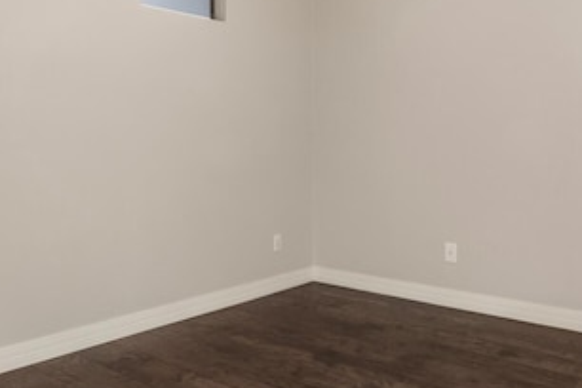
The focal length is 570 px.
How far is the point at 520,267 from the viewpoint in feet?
11.5

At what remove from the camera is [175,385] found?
2.79m

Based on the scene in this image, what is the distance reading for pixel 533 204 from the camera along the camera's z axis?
11.2ft

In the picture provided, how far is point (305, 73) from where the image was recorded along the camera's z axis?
4.53m

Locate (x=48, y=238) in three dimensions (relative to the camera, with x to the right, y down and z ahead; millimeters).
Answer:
(-1230, 217, 3187)

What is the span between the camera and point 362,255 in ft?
14.4

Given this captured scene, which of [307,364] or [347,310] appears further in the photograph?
[347,310]

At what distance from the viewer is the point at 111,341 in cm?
344

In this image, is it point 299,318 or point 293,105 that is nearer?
point 299,318

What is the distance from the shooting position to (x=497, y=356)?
116 inches

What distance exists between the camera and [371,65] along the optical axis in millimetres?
4170

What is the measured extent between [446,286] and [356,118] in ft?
4.59

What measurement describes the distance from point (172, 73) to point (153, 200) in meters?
0.79

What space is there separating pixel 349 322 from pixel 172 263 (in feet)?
3.81

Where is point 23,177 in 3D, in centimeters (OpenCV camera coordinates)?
(-131, -9, 307)

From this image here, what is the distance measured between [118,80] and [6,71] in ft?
1.92

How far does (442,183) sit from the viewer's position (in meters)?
3.85

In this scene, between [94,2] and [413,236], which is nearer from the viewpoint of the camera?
[94,2]

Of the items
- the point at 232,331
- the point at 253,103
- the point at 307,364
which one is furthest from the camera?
the point at 253,103

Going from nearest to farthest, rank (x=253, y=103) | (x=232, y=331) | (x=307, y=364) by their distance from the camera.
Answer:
(x=307, y=364) < (x=232, y=331) < (x=253, y=103)

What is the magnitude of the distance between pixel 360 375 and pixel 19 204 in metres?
1.88

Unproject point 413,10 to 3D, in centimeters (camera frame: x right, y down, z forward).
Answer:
(87, -130, 389)

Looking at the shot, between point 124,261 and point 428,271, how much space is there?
198cm
